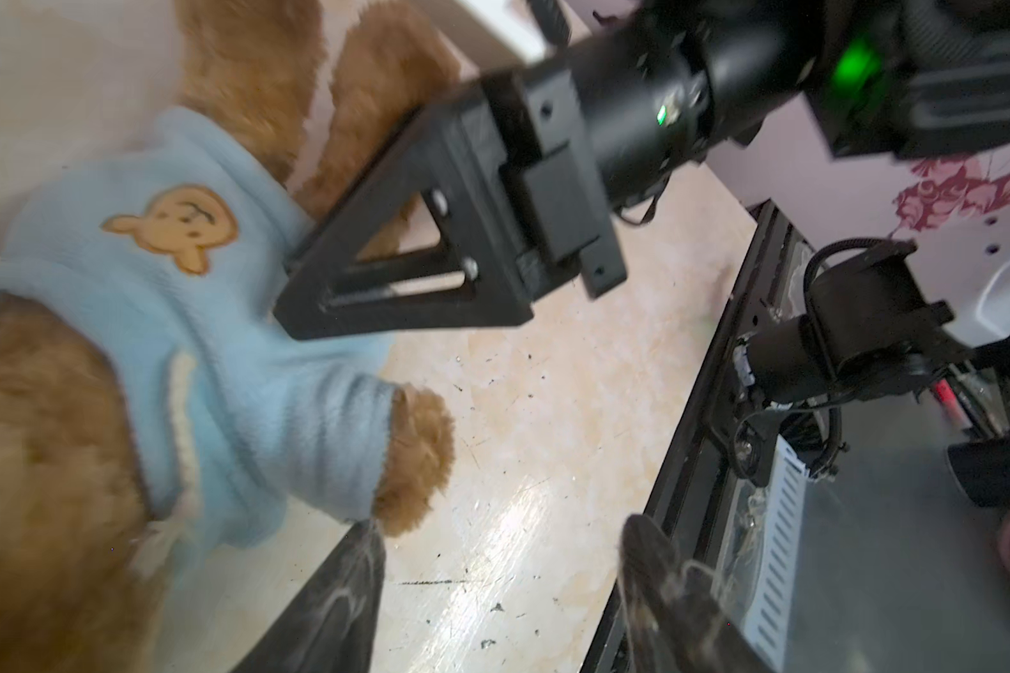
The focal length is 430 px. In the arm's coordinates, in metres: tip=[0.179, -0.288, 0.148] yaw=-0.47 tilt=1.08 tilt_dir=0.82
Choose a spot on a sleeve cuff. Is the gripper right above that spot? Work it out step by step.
Sleeve cuff: pixel (337, 419)
Going straight down, the gripper lands at: (360, 566)
Error right in the image ≈ -0.032 m
Error up in the image ≈ 0.033 m
Image right, in the arm's axes = (cos(yaw), sin(yaw)) = (cos(-0.47), sin(-0.47)) = (0.892, -0.453)
Image up, in the arm's axes = (-sin(yaw), cos(yaw)) = (0.453, 0.892)
Move = error right × image right + error up × image up = -0.032 × (0.892, -0.453) + 0.033 × (0.453, 0.892) = (-0.014, 0.044) m
Target = tip + move = (0.179, -0.288) + (-0.014, 0.044) = (0.165, -0.244) m
Distance to move = √((-0.014)² + 0.044²) = 0.046 m
Lined up (within 0.02 m)? 0.046 ≥ 0.02, so no
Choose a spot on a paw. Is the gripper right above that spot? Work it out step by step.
Paw: pixel (418, 454)
Going straight down, the gripper lands at: (360, 566)
Error right in the image ≈ -0.011 m (measured in the arm's xy plane; from this camera angle, the point appears right of the landing spot)
Error up in the image ≈ 0.024 m
Image right, in the arm's axes = (cos(yaw), sin(yaw)) = (cos(-0.47), sin(-0.47)) = (0.892, -0.453)
Image up, in the arm's axes = (-sin(yaw), cos(yaw)) = (0.453, 0.892)
Move = error right × image right + error up × image up = -0.011 × (0.892, -0.453) + 0.024 × (0.453, 0.892) = (0.001, 0.026) m
Target = tip + move = (0.179, -0.288) + (0.001, 0.026) = (0.180, -0.262) m
Distance to move = √(0.001² + 0.026²) = 0.026 m
Lined up (within 0.02 m)? 0.026 ≥ 0.02, so no
